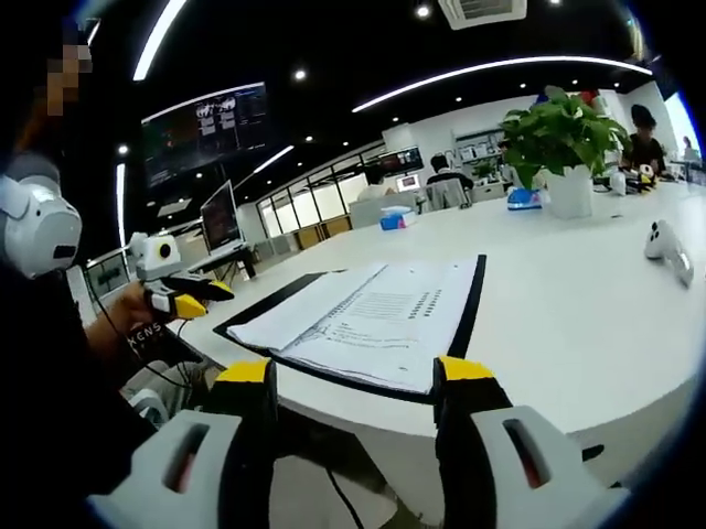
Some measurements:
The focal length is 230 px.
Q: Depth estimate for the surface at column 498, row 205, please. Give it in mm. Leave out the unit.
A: 819
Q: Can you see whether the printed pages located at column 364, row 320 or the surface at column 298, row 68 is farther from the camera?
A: surface at column 298, row 68
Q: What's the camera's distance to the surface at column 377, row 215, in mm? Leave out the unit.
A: 1461
